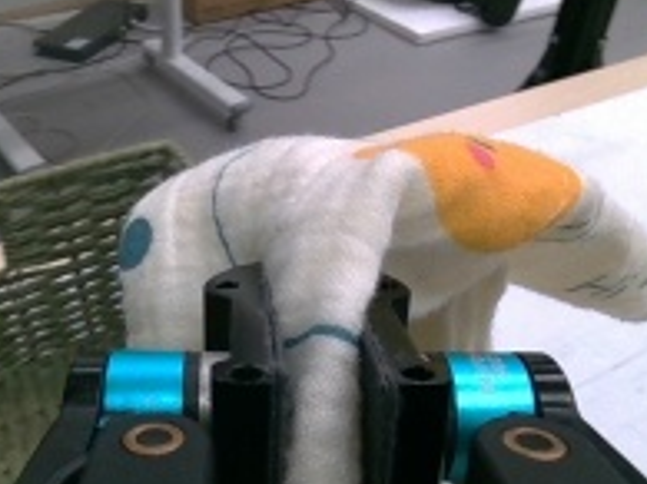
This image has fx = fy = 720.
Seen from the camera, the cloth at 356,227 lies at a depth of 11 centimetres.
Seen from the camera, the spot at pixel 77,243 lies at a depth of 35 centimetres.
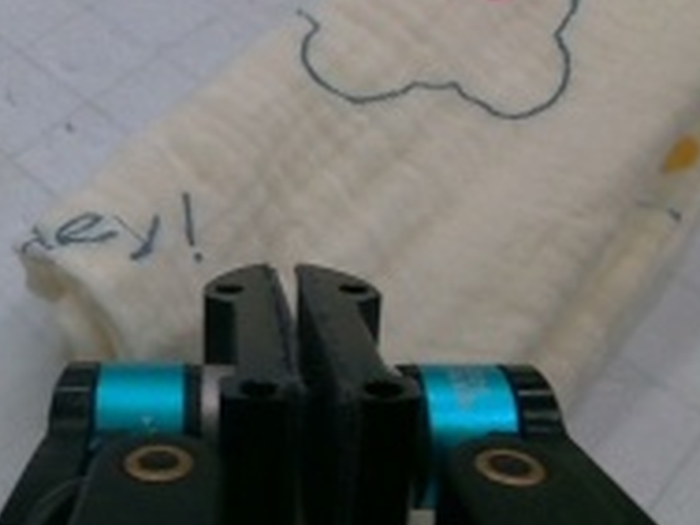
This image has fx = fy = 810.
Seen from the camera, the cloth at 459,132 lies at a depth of 15 centimetres.
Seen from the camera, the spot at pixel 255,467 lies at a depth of 8 centimetres.
